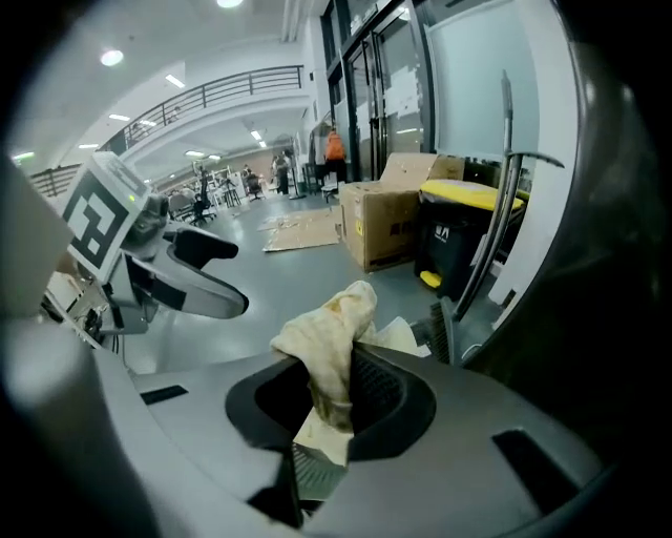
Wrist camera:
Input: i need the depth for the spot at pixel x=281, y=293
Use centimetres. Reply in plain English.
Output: From the viewpoint of this photo, the spot at pixel x=281, y=293 is 89.4 centimeters away.
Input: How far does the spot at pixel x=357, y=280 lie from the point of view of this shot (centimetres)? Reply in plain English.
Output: Along the camera's viewing axis, the spot at pixel x=357, y=280 is 93.9 centimeters out.
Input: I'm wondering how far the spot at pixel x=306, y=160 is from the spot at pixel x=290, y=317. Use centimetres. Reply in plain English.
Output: The straight-line distance between the spot at pixel x=290, y=317 and the spot at pixel x=306, y=160 is 386.0 centimeters.
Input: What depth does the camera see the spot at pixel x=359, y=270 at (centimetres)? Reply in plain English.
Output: The z-distance from the camera to the spot at pixel x=359, y=270 is 100.9 centimeters.
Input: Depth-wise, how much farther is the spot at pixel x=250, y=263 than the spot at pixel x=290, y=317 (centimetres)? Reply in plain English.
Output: Compared with the spot at pixel x=290, y=317, the spot at pixel x=250, y=263 is farther from the lens by 46.5 centimeters.
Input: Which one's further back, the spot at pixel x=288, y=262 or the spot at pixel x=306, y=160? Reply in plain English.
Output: Of the two, the spot at pixel x=288, y=262 and the spot at pixel x=306, y=160, the farther is the spot at pixel x=306, y=160.
